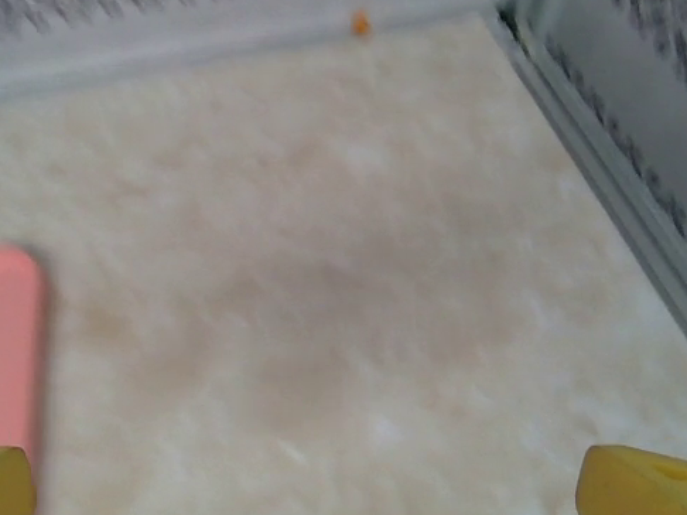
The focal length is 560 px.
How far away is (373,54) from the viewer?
474 mm

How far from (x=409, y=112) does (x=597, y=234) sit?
162 mm

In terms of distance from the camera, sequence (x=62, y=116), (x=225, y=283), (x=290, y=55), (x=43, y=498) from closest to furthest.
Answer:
(x=43, y=498) < (x=225, y=283) < (x=62, y=116) < (x=290, y=55)

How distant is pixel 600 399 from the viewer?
1.033 feet

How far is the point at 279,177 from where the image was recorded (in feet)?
1.308

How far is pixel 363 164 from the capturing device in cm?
40.6

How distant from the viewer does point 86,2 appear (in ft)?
1.415

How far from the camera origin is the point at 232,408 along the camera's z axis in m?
0.307

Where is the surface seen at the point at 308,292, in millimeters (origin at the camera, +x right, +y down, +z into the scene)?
(-22, 22, 348)

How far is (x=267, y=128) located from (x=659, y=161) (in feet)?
0.976

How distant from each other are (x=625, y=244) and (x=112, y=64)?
42.9 centimetres

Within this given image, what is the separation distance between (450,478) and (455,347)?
0.075m

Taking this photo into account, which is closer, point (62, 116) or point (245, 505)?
point (245, 505)

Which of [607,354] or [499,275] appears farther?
[499,275]

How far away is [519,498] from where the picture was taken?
0.286 metres

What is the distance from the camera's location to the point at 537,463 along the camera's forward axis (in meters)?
0.295

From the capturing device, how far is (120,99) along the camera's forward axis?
1.449 feet

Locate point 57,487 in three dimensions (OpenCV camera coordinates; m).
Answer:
(-0.152, 0.122, 0.281)

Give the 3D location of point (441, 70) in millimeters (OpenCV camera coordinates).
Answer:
(80, -153, 463)

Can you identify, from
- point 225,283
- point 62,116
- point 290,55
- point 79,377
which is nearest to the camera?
point 79,377

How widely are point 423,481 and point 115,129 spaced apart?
33.6 centimetres

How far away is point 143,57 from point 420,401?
37.5 cm
